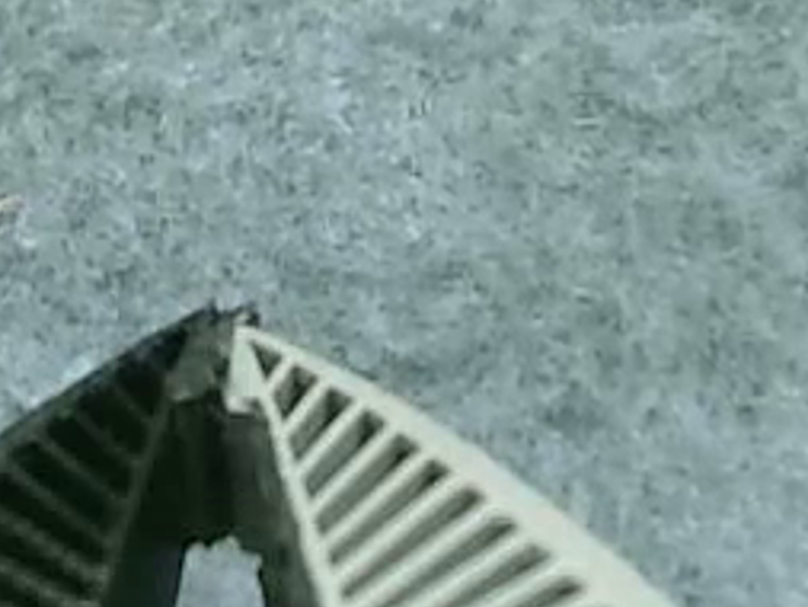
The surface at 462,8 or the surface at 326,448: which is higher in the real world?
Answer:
the surface at 326,448
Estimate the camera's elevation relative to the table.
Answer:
0.153 m
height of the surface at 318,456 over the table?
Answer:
0.045 m
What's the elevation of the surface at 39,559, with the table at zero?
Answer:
0.057 m
